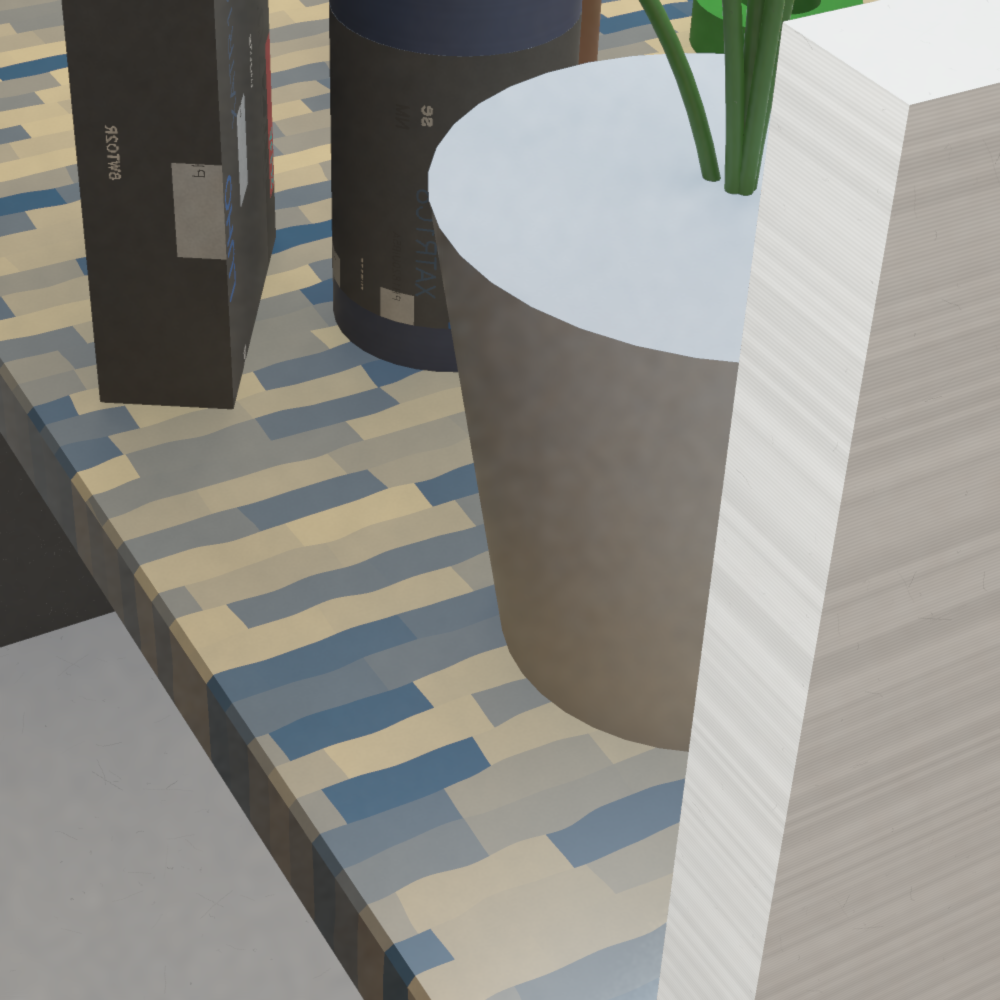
The direct distance between the surface at [199, 325] and the surface at [599, 445] works out to 183 millimetres.
The range from the camera to the surface at [255, 45] is 590 millimetres.
The range from the camera to the surface at [199, 325] is 568 millimetres.
The range from the camera to the surface at [543, 156] is 456 millimetres.
The distance from the camera to the surface at [406, 235] is 579 millimetres.
Measured from the camera, the surface at [599, 445] is 421 millimetres away.
Looking at the surface at [771, 67] and the surface at [325, 88], what sits nearer the lens is the surface at [771, 67].
